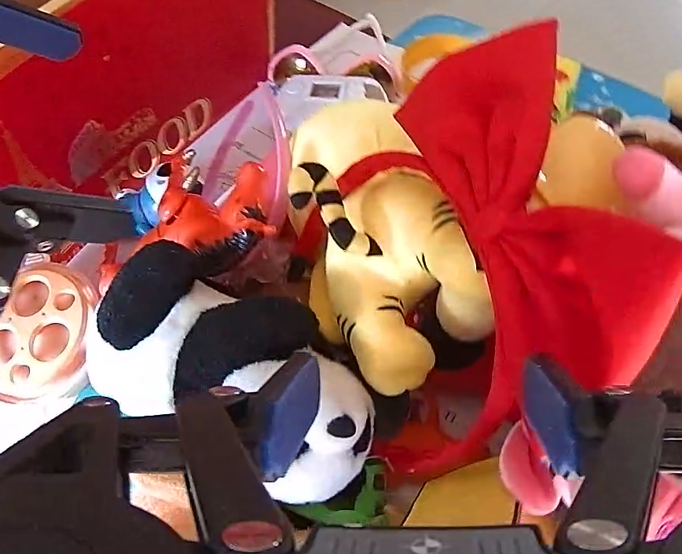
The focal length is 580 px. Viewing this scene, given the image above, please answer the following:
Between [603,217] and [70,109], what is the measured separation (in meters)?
0.347

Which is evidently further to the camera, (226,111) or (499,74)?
(226,111)

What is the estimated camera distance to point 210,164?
482mm

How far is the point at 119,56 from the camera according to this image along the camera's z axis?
374mm

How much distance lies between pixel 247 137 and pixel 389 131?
20.8cm

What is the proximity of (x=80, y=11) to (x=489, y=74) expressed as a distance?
0.857ft

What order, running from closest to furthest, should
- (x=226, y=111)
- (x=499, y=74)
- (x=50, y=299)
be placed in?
(x=499, y=74)
(x=50, y=299)
(x=226, y=111)

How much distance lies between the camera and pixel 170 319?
0.928ft

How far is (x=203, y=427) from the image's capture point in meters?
0.086

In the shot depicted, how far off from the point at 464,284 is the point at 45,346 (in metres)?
0.269

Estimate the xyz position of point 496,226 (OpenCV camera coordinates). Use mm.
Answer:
(59, -19, 219)

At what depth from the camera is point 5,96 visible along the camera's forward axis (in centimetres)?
31.4

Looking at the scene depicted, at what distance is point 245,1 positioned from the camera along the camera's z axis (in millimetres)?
441

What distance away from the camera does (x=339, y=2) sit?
151.1cm

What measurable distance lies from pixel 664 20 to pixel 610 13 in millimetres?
189

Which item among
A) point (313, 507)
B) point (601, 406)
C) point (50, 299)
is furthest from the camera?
point (50, 299)

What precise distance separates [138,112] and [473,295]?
30.1cm

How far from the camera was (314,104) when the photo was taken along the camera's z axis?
0.474m

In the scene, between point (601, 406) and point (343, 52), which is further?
point (343, 52)

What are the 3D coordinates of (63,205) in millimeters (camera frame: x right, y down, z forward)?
(-91, -21, 175)

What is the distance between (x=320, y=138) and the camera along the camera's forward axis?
0.350 meters

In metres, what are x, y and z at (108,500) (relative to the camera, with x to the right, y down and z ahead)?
(-0.029, 0.027, 0.064)

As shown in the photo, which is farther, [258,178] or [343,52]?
[343,52]
